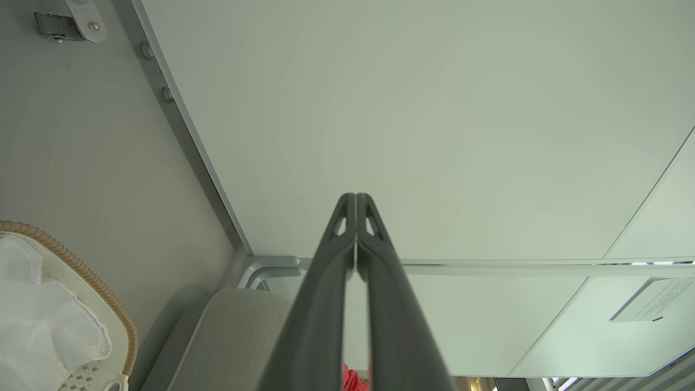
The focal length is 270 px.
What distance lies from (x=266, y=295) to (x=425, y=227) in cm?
48.2

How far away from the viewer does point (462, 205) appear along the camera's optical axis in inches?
27.97

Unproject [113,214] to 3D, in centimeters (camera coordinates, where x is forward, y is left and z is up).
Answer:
(50.0, 46.4, -5.7)

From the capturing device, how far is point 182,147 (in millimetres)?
693

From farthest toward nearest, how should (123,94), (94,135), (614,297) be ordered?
(614,297), (123,94), (94,135)

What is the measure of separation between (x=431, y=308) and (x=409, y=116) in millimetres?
796

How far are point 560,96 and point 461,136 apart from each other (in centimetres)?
20.0

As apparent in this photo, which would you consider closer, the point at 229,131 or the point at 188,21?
the point at 188,21

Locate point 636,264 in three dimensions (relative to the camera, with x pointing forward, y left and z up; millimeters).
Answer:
(819, -954, -261)

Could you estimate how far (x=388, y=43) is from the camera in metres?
0.49

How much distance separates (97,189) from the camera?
1.543 feet

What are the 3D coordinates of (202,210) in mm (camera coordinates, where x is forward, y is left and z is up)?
(770, 432, -73)

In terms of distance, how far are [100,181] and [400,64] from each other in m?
0.62

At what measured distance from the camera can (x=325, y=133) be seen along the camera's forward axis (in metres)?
0.62

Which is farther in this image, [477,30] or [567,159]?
[567,159]

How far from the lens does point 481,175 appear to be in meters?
0.65

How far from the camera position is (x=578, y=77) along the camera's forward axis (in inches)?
19.31

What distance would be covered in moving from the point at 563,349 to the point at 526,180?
1.05m

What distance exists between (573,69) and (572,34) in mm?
65

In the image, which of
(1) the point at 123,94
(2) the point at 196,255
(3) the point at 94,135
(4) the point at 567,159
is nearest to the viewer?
(3) the point at 94,135

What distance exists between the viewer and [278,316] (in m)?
0.63

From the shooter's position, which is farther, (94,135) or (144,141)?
(144,141)

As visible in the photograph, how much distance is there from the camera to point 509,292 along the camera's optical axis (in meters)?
0.92
